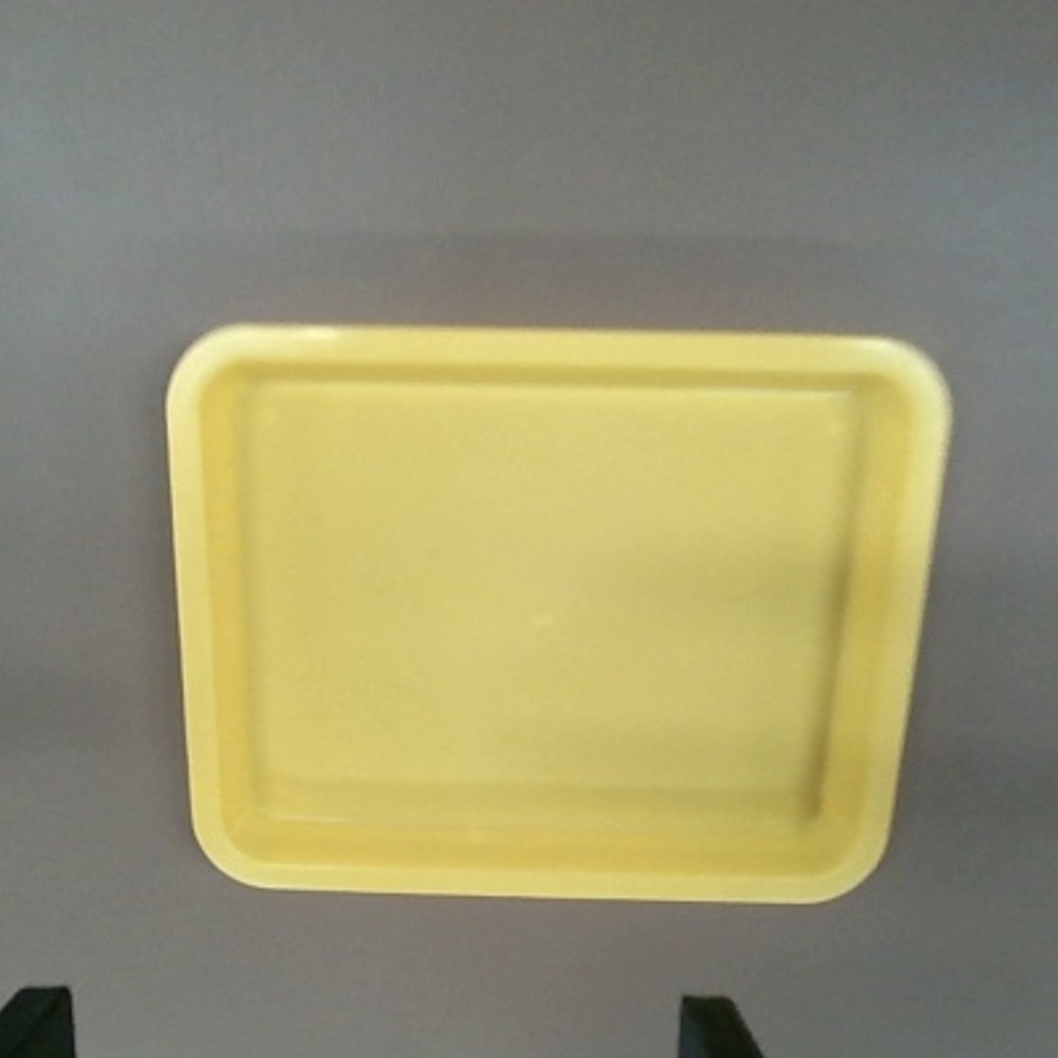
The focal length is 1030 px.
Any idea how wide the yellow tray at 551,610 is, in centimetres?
About 33.4 centimetres
